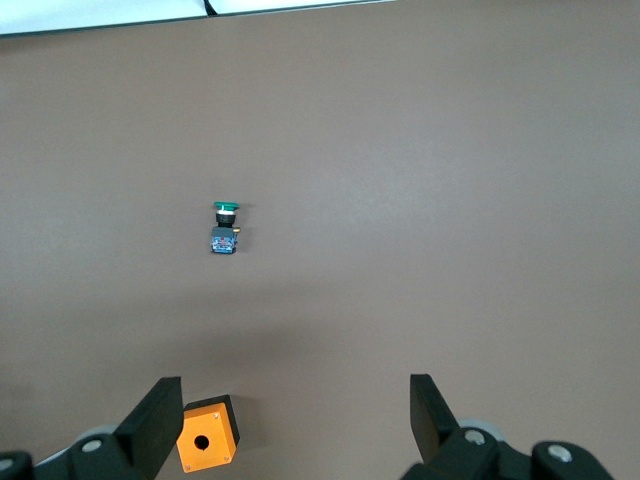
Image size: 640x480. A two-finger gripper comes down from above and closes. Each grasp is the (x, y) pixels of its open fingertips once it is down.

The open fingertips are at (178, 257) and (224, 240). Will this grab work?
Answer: No

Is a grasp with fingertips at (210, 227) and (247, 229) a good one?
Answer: Yes

